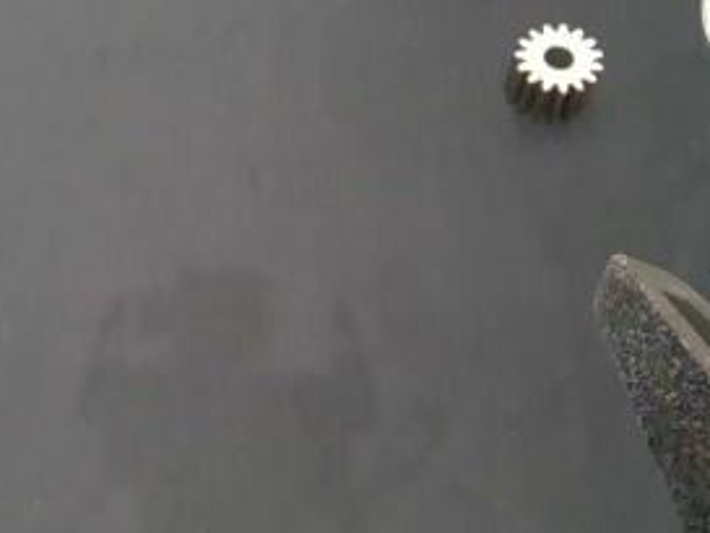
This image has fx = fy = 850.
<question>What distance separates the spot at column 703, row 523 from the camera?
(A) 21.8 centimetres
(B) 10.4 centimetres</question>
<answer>B</answer>
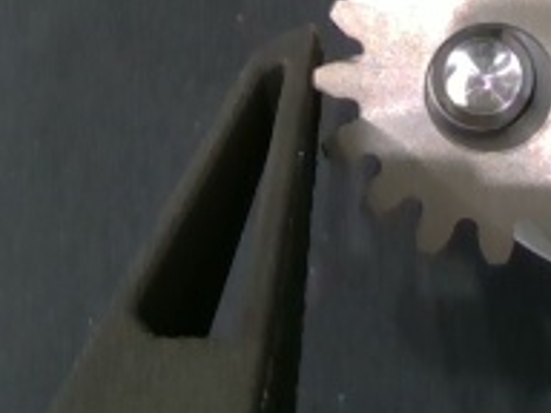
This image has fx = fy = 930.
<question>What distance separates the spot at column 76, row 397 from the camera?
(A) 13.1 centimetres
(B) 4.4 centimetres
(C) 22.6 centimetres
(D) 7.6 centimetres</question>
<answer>D</answer>
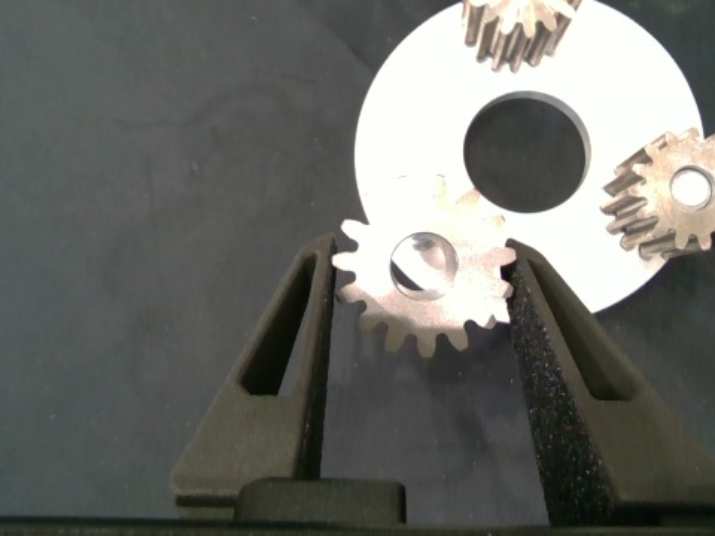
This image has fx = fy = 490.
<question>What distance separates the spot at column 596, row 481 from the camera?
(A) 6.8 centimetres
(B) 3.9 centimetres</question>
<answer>A</answer>
